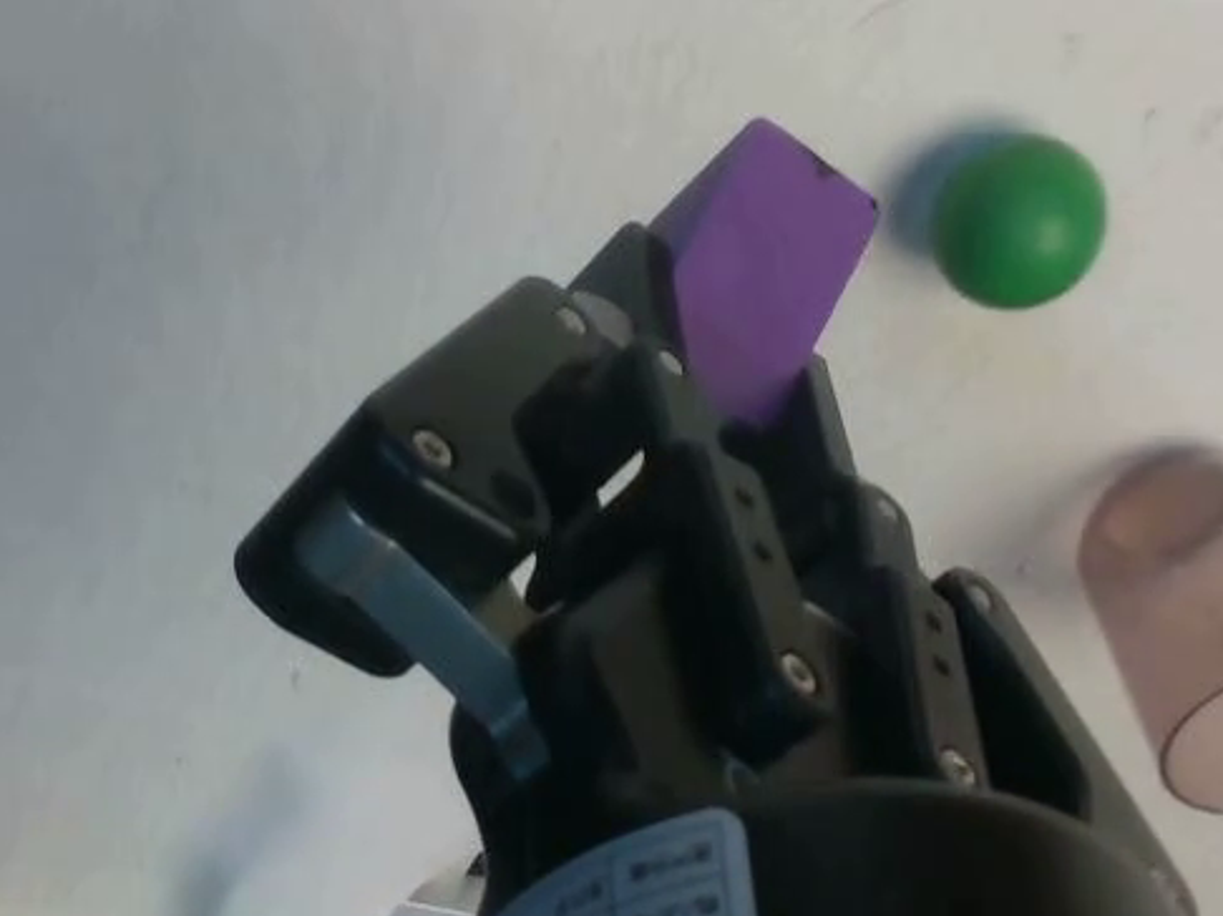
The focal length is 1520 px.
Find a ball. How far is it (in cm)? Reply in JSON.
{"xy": [1017, 220], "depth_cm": 38.2}
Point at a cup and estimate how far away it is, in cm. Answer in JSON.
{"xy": [1186, 622], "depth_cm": 43.6}
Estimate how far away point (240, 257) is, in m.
0.42
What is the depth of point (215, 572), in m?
0.51
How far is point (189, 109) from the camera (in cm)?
39.5
